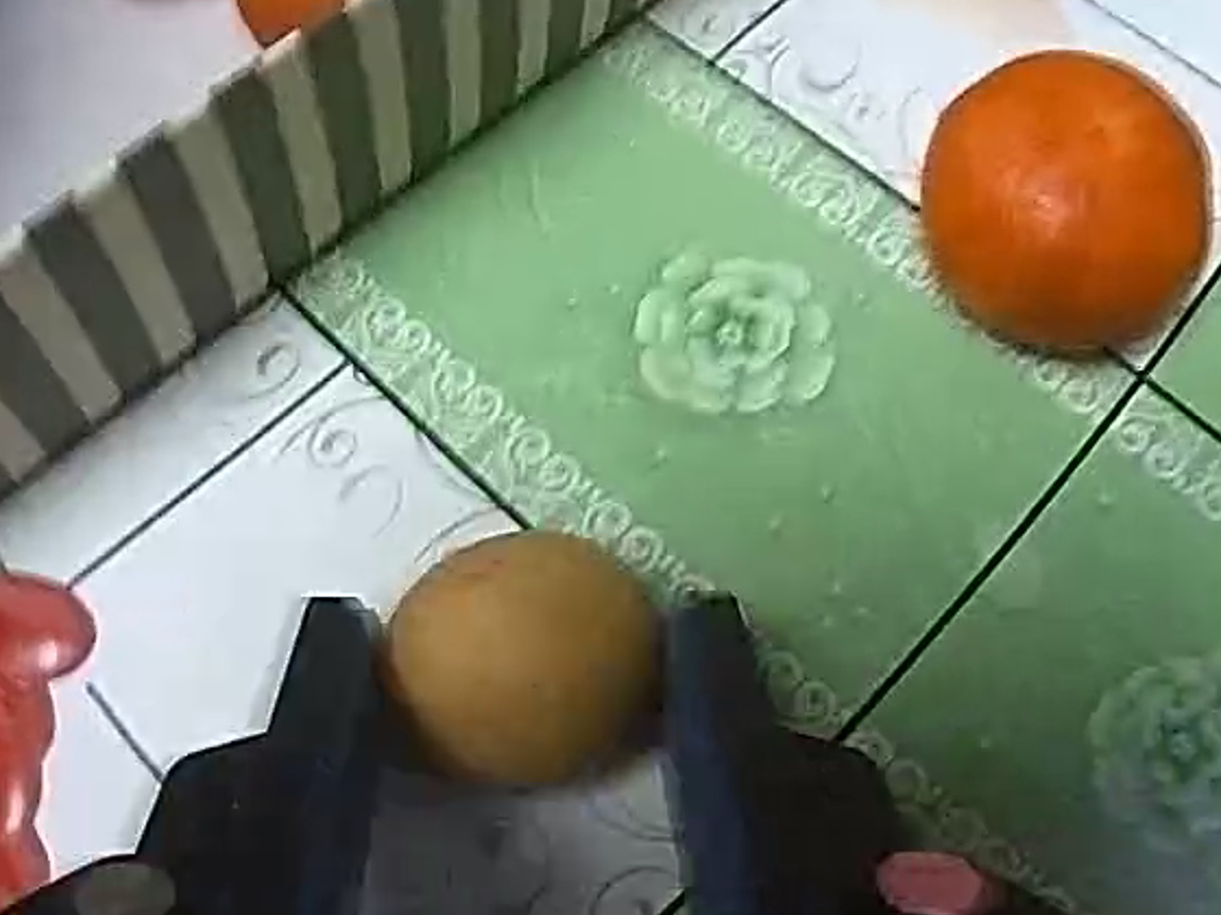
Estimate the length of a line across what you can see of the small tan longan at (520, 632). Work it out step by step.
Actual span ≈ 2.3 cm
Edges: (515, 535), (529, 790)
Span in the image = √((529 - 515)² + (790 - 535)²) = 255 px
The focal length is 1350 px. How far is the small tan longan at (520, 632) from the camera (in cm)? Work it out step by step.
Depth = focal length × actual span / span in the image = 1350 × 2.3 / 255 = 12.2 cm
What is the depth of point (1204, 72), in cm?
16.2
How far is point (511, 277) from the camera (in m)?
0.156
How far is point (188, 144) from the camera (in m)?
0.126
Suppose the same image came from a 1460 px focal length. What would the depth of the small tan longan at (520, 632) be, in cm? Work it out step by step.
Depth = focal length × actual span / span in the image = 1460 × 2.3 / 255 = 13.2 cm
